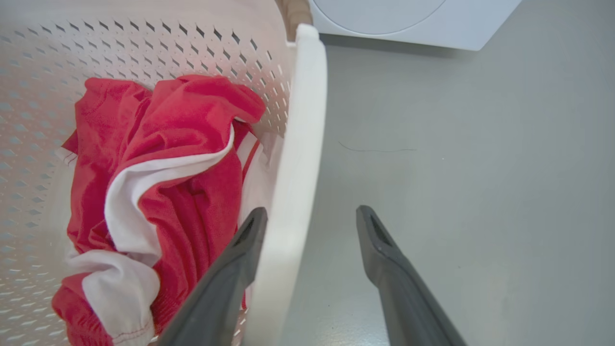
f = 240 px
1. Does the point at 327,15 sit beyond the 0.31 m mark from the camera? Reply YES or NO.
NO
